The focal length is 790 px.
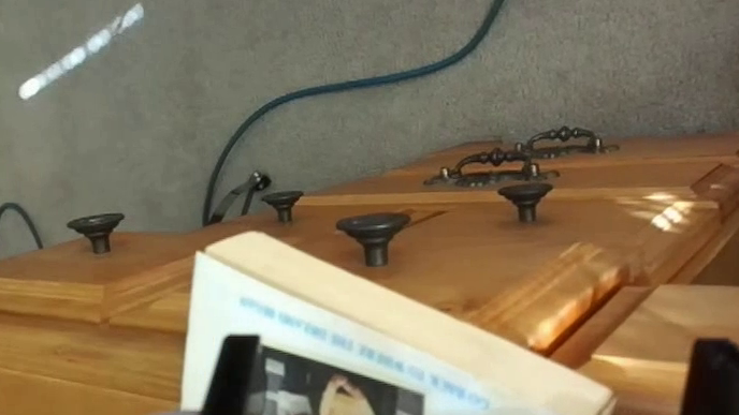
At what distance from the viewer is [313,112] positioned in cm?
116.1

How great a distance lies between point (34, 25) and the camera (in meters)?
1.506

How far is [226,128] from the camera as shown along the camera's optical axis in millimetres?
1268

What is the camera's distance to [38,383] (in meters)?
0.295

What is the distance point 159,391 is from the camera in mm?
258

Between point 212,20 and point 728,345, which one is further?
point 212,20

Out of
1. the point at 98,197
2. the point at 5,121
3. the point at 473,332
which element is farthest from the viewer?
the point at 5,121

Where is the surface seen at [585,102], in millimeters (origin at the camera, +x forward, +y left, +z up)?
(934, -246, 119)

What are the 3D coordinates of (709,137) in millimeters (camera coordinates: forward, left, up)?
(776, -319, 64)

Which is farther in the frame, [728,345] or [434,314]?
[434,314]

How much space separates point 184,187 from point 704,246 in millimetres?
1041

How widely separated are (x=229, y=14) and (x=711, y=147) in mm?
762

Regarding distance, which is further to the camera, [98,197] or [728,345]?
[98,197]

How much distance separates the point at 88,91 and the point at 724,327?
1.390 metres

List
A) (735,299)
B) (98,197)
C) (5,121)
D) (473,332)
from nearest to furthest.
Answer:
(473,332) → (735,299) → (98,197) → (5,121)

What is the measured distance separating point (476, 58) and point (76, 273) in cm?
70.7

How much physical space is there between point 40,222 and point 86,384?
149.0 centimetres

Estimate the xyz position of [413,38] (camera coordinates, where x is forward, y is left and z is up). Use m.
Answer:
(1.046, -0.054, 0.217)

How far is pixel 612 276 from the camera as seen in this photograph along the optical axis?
312 millimetres

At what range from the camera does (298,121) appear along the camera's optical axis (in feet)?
3.875

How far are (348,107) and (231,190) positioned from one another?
27.7 centimetres

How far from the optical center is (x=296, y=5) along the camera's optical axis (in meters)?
1.143

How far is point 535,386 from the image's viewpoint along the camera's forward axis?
0.163m
